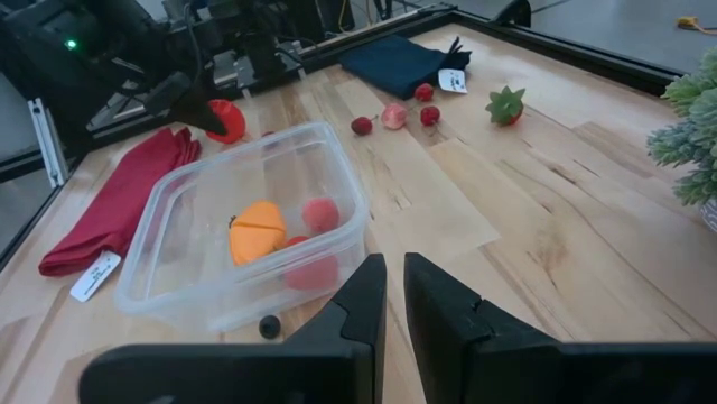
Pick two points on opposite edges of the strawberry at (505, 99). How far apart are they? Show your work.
Actual size ≈ 3.9 cm
Endpoints: (502, 125), (507, 86)
Apparent size = √((507 - 502)² + (125 - 86)²) = 39 px
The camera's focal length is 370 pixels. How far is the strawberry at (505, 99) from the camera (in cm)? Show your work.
Distance = focal length · actual size / apparent size = 370 · 3.9 / 39 = 37.0 cm
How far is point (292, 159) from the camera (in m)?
0.354
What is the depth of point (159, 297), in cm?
21.3
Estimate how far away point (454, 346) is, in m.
0.068
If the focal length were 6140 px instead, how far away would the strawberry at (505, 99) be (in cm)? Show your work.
Distance = focal length · actual size / apparent size = 6140 · 3.9 / 39 = 614.0 cm
